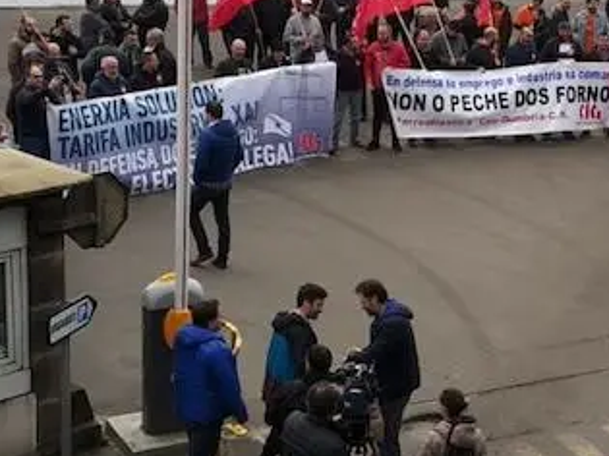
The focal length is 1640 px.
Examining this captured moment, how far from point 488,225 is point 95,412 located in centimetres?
691

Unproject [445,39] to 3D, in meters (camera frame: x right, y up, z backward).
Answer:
(1.98, 2.65, -23.01)

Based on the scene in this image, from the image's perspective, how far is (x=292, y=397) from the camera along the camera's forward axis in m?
10.6

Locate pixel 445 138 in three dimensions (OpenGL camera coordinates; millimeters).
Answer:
(1948, 1240, -22595)

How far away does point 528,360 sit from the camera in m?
14.8

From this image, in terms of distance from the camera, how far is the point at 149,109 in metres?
19.8

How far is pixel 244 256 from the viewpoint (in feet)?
57.2

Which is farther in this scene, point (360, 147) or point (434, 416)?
point (360, 147)

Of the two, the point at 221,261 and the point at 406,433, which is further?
the point at 221,261

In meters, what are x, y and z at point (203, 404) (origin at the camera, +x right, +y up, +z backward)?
(-0.68, -1.20, -11.20)

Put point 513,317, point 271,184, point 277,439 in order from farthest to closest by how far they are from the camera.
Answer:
point 271,184 → point 513,317 → point 277,439

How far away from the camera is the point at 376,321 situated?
11400 mm

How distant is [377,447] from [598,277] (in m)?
6.77

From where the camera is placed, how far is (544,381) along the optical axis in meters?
14.3

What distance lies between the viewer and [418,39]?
930 inches

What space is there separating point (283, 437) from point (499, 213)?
10223 mm

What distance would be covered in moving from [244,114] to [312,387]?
1106 centimetres

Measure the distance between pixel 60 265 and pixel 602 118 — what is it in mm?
12857

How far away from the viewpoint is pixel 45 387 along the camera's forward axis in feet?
40.1

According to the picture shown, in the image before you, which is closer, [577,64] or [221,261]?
[221,261]

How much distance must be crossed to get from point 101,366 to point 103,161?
5507 mm

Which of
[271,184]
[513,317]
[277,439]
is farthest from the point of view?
[271,184]

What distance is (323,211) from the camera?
19.1m
